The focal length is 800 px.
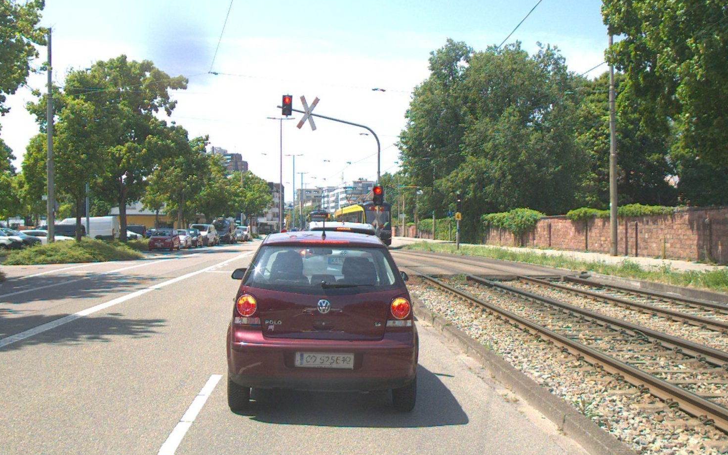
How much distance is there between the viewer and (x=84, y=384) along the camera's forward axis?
25.1 ft

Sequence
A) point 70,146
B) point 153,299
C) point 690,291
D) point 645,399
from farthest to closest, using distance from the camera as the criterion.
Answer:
1. point 70,146
2. point 690,291
3. point 153,299
4. point 645,399

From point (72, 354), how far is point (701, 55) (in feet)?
65.3

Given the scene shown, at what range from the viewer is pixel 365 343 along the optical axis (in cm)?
628

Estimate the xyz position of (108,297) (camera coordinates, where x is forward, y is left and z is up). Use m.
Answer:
(16.74, 5.42, -1.43)

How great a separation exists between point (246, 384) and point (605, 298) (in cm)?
1327

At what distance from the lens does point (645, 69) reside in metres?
29.4

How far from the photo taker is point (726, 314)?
15280 millimetres

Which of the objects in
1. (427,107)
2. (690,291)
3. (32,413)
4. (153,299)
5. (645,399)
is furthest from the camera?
(427,107)

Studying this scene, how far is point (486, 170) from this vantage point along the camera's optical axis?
7014 cm

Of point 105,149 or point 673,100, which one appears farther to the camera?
point 105,149

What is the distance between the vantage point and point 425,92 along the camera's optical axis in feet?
236

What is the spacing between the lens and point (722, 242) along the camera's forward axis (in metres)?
29.5

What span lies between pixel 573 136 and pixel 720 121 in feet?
170

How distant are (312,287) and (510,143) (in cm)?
6403

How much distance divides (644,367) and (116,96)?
156 feet

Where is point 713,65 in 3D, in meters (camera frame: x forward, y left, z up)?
(22.48, -9.65, 4.27)

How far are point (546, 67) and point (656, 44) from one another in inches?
1999

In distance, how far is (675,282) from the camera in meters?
20.3

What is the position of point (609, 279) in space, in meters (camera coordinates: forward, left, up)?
(23.80, -7.20, -1.47)

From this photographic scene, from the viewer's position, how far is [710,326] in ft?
43.3

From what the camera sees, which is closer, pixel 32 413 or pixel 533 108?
pixel 32 413

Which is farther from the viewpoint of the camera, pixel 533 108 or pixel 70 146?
pixel 533 108
